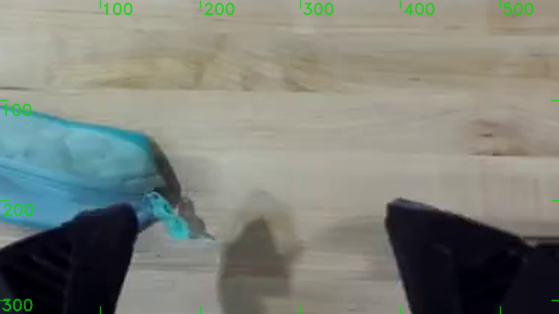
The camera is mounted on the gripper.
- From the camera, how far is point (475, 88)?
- 41.0 cm
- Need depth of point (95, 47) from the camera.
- 42.9 cm
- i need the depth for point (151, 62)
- 42.4 cm
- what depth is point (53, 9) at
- 43.6 cm
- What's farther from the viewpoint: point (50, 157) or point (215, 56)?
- point (215, 56)
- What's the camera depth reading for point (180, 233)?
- 36.8 cm
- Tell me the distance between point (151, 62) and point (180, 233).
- 14.0 cm
